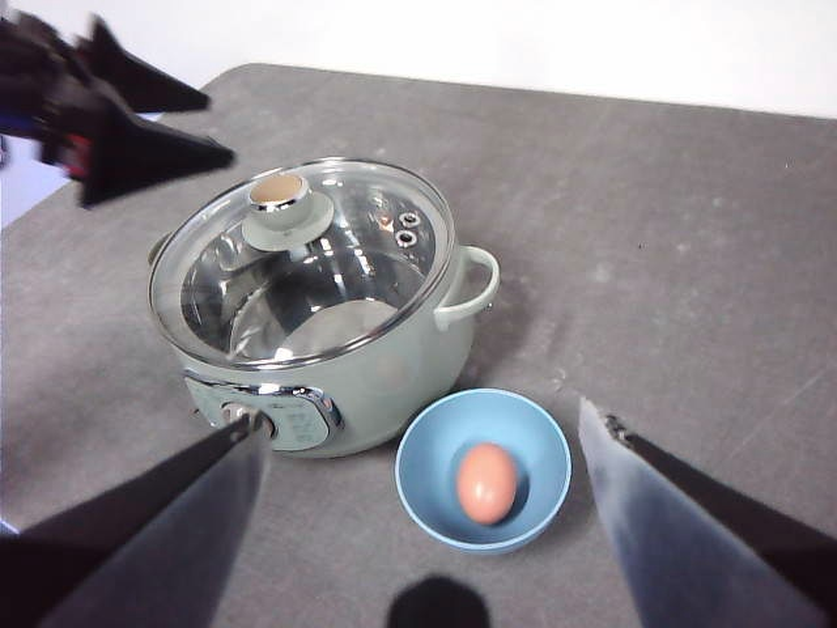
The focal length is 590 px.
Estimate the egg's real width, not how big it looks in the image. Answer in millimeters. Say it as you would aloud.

Forty-one millimetres.

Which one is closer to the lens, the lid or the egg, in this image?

The egg.

